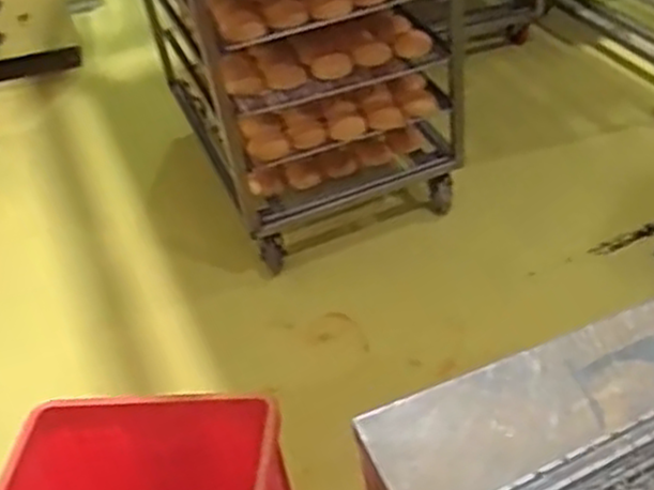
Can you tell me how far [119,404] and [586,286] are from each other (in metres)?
1.276

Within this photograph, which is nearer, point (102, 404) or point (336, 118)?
point (102, 404)

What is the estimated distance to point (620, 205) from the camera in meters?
2.155

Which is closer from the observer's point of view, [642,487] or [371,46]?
[642,487]

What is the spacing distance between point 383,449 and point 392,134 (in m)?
1.481

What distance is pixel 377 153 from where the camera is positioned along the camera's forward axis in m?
2.148

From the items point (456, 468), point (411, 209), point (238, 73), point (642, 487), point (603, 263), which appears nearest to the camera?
point (642, 487)

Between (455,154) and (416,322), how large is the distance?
1.572ft

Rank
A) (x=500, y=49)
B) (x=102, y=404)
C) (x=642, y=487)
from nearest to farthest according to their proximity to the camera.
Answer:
(x=642, y=487) < (x=102, y=404) < (x=500, y=49)

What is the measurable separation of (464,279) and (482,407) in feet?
4.925

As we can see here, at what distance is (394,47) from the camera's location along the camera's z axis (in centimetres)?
197.8

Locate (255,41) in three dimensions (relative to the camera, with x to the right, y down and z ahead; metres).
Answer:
(-0.157, -0.457, 1.850)

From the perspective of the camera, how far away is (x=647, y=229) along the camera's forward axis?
211.1 cm

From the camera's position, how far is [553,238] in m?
2.180

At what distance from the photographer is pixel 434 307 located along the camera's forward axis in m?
2.238

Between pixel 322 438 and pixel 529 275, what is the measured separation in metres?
0.757

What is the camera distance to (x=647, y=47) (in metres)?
2.545

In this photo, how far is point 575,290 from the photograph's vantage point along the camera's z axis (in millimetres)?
2114

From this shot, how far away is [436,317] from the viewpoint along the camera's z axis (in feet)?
7.284

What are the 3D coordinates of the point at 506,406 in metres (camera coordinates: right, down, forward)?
(0.167, 0.149, 0.737)

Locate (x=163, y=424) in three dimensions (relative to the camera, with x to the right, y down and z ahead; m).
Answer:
(-0.272, 0.301, 1.383)

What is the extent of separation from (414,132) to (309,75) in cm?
33.4

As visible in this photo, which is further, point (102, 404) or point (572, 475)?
point (102, 404)
